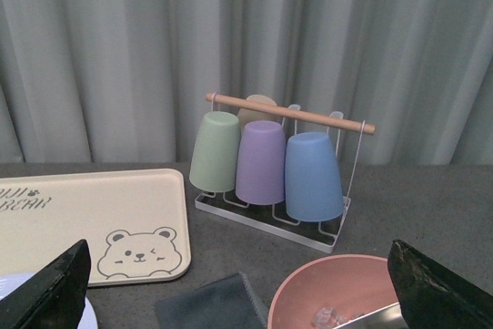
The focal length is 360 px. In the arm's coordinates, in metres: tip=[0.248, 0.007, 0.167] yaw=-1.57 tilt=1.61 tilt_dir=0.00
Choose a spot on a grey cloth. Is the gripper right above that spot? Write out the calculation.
Grey cloth: at (213, 324)
Spot straight below the gripper: below the image
Error right in the image ≈ -0.004 m
Error up in the image ≈ 0.198 m
Image right, in the arm's axes = (cos(yaw), sin(yaw)) = (cos(-1.57), sin(-1.57)) = (0.001, -1.000)
Image up, in the arm's axes = (-sin(yaw), cos(yaw)) = (1.000, 0.001)
Move = error right × image right + error up × image up = -0.004 × (0.001, -1.000) + 0.198 × (1.000, 0.001) = (0.198, 0.004) m
New position = tip + move = (0.248, 0.007) + (0.198, 0.004) = (0.446, 0.011) m
Length of the move = √(0.198² + 0.004²) = 0.198 m
Lined up (within 0.02 m)? 0.198 ≥ 0.02, so no
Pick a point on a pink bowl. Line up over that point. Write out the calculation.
Pink bowl: at (352, 283)
Spot straight below the gripper: below the image
Error right in the image ≈ 0.143 m
Error up in the image ≈ 0.201 m
Image right, in the arm's axes = (cos(yaw), sin(yaw)) = (cos(-1.57), sin(-1.57)) = (0.001, -1.000)
Image up, in the arm's axes = (-sin(yaw), cos(yaw)) = (1.000, 0.001)
Move = error right × image right + error up × image up = 0.143 × (0.001, -1.000) + 0.201 × (1.000, 0.001) = (0.201, -0.143) m
New position = tip + move = (0.248, 0.007) + (0.201, -0.143) = (0.449, -0.136) m
Length of the move = √(0.201² + (-0.143)²) = 0.247 m
Lined up before the move (within 0.02 m)? 0.247 ≥ 0.02, so no
